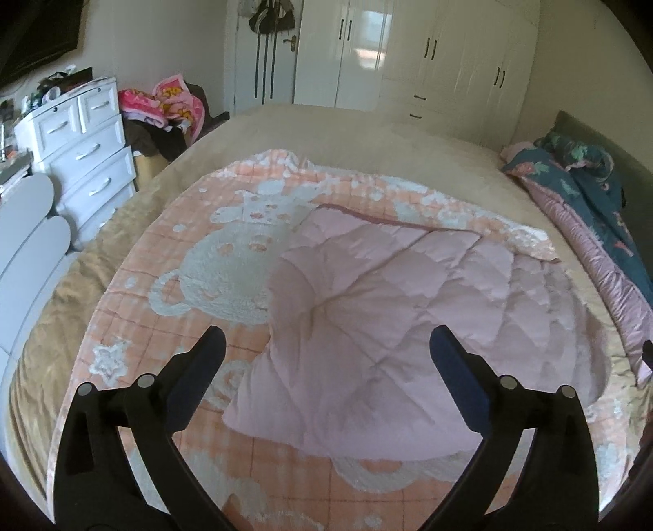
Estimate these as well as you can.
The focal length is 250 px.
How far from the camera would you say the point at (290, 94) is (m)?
The point at (290, 94) sits about 2.377 metres away.
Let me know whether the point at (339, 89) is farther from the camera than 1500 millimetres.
Yes.
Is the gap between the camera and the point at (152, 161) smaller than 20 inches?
No.
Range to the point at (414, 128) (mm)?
1247 millimetres from the camera.
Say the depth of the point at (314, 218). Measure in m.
The point at (314, 218) sits about 0.329 metres away.
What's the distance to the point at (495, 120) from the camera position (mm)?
The depth is 1894 millimetres.
